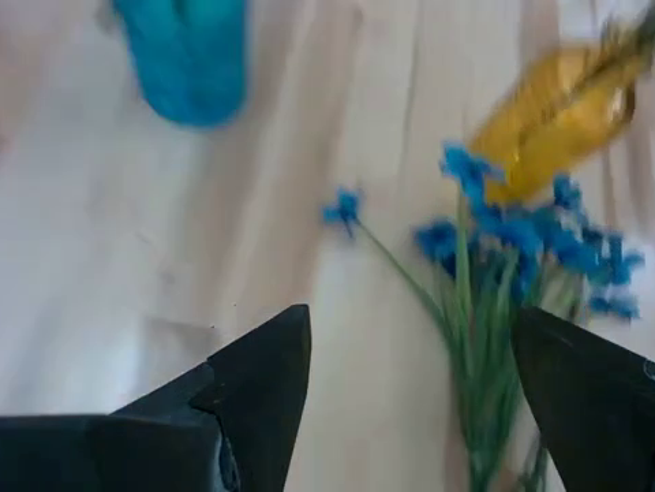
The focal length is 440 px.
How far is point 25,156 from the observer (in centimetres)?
25.3

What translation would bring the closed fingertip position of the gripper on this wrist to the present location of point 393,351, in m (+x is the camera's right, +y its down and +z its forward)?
(0.018, 0.041, 0.146)

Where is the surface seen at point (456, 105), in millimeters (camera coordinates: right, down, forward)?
(97, -105, 325)

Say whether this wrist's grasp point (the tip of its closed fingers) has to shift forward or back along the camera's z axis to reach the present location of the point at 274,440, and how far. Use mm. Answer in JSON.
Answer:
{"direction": "back", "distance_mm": 28}

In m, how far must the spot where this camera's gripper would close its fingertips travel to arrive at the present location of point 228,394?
0.056

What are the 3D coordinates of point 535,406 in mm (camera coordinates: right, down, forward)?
(44, 34, 89)

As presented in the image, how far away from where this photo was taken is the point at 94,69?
278mm

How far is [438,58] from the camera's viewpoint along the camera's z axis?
33.7cm

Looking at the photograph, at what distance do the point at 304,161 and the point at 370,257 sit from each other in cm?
7.4

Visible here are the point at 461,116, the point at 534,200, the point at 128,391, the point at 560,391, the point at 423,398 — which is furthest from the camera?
the point at 461,116

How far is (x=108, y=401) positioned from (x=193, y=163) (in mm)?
135

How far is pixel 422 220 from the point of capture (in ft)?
0.939

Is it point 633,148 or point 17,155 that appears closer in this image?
point 17,155

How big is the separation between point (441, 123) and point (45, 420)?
12.41 inches

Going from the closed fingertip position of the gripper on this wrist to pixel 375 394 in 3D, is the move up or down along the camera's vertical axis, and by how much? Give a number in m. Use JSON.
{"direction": "down", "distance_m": 0.063}

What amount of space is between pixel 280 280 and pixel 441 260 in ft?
0.335

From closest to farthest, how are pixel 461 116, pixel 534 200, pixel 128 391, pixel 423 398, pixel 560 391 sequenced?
pixel 560 391 → pixel 128 391 → pixel 423 398 → pixel 534 200 → pixel 461 116

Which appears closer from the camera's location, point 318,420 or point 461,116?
point 318,420

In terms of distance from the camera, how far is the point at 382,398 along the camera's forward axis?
244mm

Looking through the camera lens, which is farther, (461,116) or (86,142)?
(461,116)

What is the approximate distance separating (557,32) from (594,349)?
1.315 ft

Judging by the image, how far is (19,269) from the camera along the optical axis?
0.766 feet

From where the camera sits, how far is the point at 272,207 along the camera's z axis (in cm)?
27.0

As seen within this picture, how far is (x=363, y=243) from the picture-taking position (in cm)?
27.3

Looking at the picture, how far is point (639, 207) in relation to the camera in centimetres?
32.8

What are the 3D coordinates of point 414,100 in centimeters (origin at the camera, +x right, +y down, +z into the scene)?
(6.4, -10.6, 31.8)

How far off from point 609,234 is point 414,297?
0.169 m
